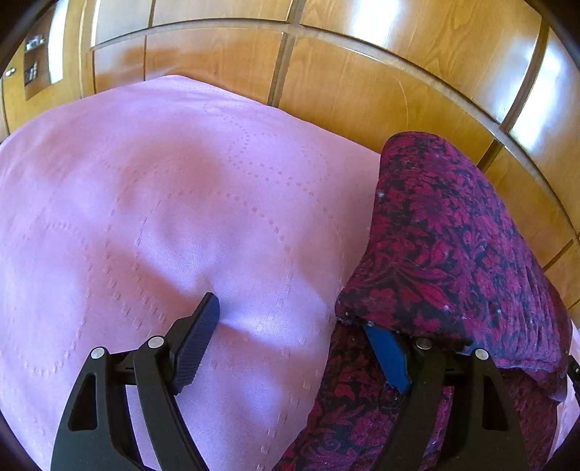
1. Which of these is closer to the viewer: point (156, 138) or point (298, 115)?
point (156, 138)
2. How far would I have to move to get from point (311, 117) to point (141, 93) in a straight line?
349 millimetres
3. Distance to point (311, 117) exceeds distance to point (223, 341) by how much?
278 millimetres
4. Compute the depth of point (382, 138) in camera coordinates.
359 millimetres
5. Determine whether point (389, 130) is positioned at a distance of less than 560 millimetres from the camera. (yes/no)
yes
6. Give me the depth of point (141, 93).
292 millimetres
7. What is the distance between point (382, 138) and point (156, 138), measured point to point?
366 millimetres
